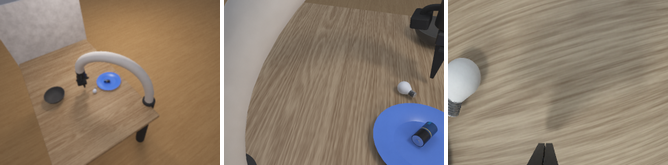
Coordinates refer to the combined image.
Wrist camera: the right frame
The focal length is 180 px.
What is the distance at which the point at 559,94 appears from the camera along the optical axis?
0.476ft

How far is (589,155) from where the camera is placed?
0.153 meters

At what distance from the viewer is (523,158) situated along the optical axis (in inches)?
5.97

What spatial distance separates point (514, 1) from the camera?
0.135 m

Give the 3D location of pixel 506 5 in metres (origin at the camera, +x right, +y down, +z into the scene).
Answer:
(-0.042, -0.063, 0.135)

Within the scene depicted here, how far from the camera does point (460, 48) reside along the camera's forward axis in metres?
0.138

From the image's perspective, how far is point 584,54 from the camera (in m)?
0.142

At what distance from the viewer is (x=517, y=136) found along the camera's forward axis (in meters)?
0.149

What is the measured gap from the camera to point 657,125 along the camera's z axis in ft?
0.496
